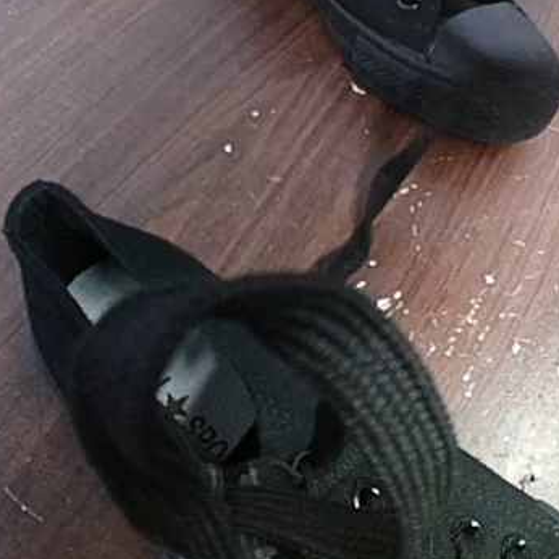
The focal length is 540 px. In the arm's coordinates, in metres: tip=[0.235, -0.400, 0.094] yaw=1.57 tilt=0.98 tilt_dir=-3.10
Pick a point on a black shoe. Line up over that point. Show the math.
Black shoe: at (428, 36)
Going straight down, the gripper lands at: (249, 496)
Offset right in the image: about 0.077 m
Offset up in the image: about 0.162 m
Image right, in the arm's axes = (cos(yaw), sin(yaw)) = (cos(1.57), sin(1.57)) = (0.001, 1.000)
Image up, in the arm's axes = (-sin(yaw), cos(yaw)) = (-1.000, 0.001)
Move = offset right * image right + offset up * image up = 0.077 * (0.001, 1.000) + 0.162 * (-1.000, 0.001) = (-0.162, 0.077) m
Goal = tip + move = (0.235, -0.400) + (-0.162, 0.077) = (0.073, -0.323) m
Length of the move = sqrt((-0.162)^2 + 0.077^2) = 0.179 m
Lined up before moving (within 0.02 m)? 0.179 >= 0.02, so no
